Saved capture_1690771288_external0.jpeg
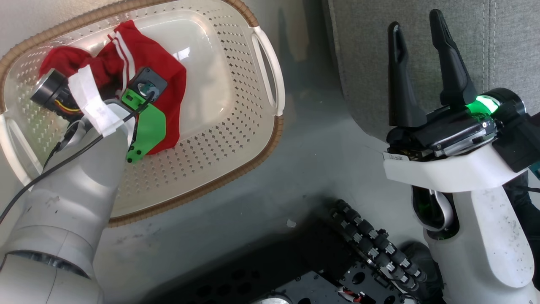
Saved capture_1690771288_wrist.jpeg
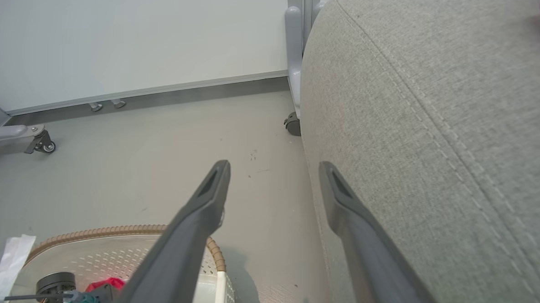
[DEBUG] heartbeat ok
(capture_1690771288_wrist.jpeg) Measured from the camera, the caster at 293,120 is 58 centimetres away.
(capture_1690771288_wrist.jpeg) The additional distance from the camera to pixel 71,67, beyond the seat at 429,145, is 51 centimetres.
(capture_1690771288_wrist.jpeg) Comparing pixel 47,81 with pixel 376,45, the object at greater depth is pixel 47,81.
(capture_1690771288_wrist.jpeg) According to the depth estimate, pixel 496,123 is 10 centimetres from the camera.
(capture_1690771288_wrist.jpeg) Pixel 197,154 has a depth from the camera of 61 centimetres.
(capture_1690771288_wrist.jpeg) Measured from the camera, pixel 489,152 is 10 centimetres away.
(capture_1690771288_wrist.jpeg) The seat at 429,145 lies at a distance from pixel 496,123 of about 3 centimetres.
